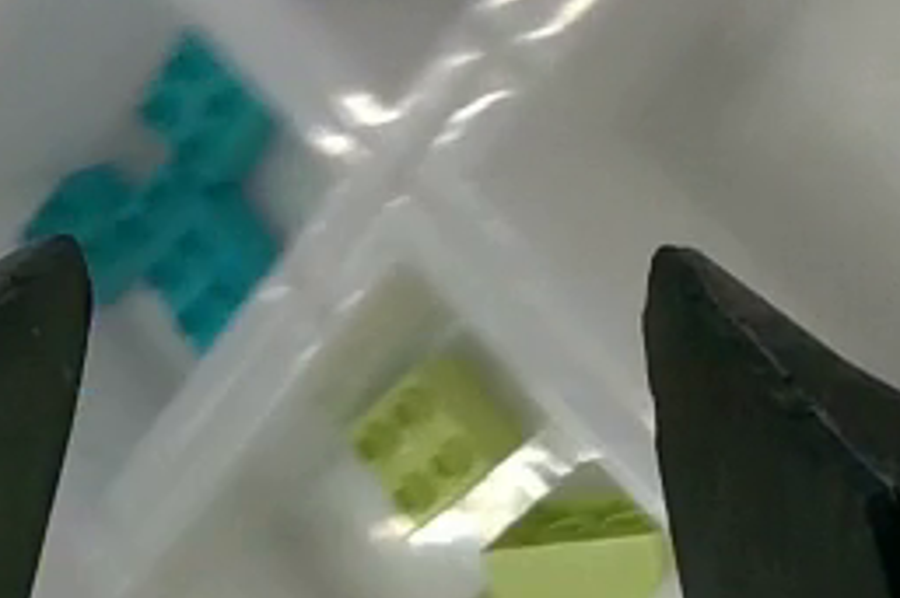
With a gradient filter shading the upper part of the frame, which of the lime green brick at x=579, y=561 or the lime green lego at x=439, y=431 receives heavier shading?
(1) the lime green brick
(2) the lime green lego

2

Name the side of the lime green lego at x=439, y=431 where the lime green brick at x=579, y=561 isn't, left or right.
(1) right
(2) left

2

In a horizontally flipped copy of this photo, which side of the lime green lego at x=439, y=431 would the lime green brick at x=579, y=561 be on: right or left?
(1) right
(2) left

2

